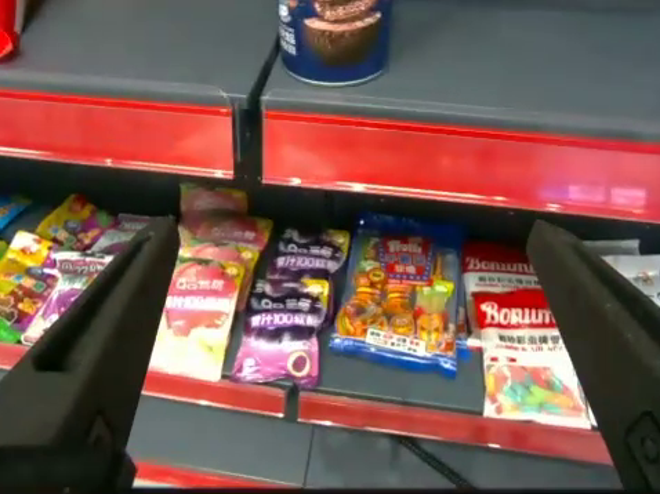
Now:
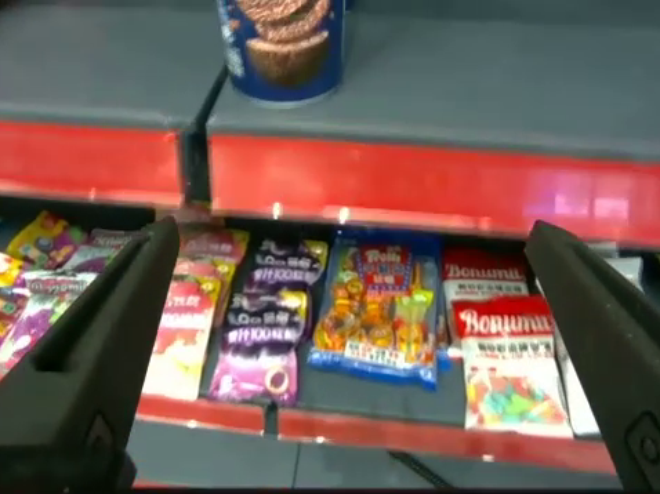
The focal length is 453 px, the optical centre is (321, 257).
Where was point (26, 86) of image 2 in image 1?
[85, 62]
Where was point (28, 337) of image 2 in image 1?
[57, 314]
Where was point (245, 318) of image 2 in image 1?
[267, 303]
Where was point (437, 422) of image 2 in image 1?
[454, 410]
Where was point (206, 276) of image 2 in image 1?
[230, 261]
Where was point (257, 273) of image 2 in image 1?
[280, 261]
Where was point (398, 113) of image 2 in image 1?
[444, 95]
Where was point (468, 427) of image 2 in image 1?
[486, 415]
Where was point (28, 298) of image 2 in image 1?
[57, 278]
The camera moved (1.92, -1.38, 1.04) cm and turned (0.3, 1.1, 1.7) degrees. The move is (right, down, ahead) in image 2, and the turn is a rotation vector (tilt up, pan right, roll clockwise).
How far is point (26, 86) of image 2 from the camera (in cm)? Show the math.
Same point in image 1: (85, 62)
Lens distortion: small
With the camera's turn undone = (85, 62) rotated by (-0.3, -1.1, -1.7) degrees = (69, 70)
Disparity in x = 69 - 26 = 43 px
Pixels from centre = 69 - 321 = -252 px
Depth = (focal length * move right - pixels from centre * move ahead) / disparity = (453 * 1.92 - (-252) * 1.04) / 43 = (869.76 - (-262.08)) / 43 = 1131.84 / 43 = 26.3 cm
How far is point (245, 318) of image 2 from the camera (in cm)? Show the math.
Same point in image 1: (267, 303)
Lens distortion: small
With the camera's turn undone = (267, 303) rotated by (-0.3, -1.1, -1.7) degrees = (260, 307)
Disparity in x = 260 - 245 = 15 px
Pixels from centre = 260 - 321 = -61 px
Depth = (focal length * move right - pixels from centre * move ahead) / disparity = (453 * 1.92 - (-61) * 1.04) / 15 = (869.76 - (-63.44)) / 15 = 933.2 / 15 = 62.2 cm
